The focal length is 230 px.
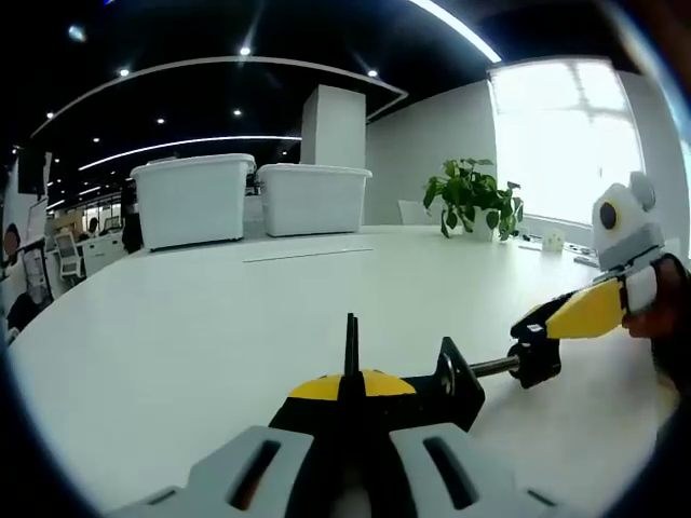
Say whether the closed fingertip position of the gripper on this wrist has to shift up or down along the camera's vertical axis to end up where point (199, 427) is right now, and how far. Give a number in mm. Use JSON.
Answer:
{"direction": "down", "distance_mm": 35}

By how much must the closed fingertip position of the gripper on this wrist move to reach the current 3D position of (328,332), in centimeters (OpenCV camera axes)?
(-1.7, 0.8, 5.7)

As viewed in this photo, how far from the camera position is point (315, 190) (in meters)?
0.73

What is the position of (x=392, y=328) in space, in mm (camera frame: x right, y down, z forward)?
(35, 57, 189)

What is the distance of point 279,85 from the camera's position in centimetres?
261.1

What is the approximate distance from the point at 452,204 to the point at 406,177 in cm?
286.1

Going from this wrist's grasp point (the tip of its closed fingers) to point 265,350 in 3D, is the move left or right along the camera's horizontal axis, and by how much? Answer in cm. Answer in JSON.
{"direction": "left", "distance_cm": 6.3}

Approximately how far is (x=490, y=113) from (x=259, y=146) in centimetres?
492.9

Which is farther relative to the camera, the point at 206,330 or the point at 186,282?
the point at 186,282

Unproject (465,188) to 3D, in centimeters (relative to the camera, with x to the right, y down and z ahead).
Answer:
(40.4, -26.4, 70.1)

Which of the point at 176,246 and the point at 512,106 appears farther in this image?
the point at 512,106

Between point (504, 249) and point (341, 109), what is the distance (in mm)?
3015

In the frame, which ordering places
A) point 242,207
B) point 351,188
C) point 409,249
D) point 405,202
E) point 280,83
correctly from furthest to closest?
point 280,83
point 405,202
point 351,188
point 242,207
point 409,249

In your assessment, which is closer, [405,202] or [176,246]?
[176,246]

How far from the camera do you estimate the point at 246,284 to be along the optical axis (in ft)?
0.96

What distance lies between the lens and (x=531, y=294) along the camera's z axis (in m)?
0.24

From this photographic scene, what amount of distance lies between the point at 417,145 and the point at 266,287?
348.0cm

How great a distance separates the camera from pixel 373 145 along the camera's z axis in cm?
403.1

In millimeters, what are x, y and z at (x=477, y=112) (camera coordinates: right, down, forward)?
(1526, -1821, 1986)

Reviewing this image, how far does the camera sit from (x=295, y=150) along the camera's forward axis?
16.848 ft

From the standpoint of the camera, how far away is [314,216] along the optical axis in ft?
2.51

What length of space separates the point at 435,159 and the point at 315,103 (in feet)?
6.05

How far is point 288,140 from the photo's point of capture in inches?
192.05

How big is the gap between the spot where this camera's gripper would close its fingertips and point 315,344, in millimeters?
49

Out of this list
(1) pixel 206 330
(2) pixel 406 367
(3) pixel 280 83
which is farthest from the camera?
(3) pixel 280 83

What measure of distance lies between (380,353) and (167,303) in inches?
10.02

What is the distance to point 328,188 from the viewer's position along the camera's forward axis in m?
0.75
